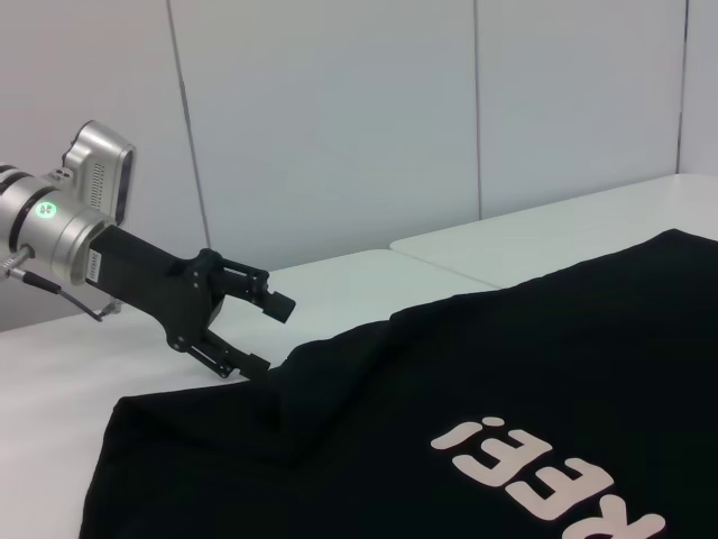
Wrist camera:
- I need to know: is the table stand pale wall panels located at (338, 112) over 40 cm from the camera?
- yes
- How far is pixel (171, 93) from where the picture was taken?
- 78.3 cm
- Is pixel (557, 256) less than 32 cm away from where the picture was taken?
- no
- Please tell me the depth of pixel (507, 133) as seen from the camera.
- 98.2 cm
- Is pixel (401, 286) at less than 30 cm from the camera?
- no
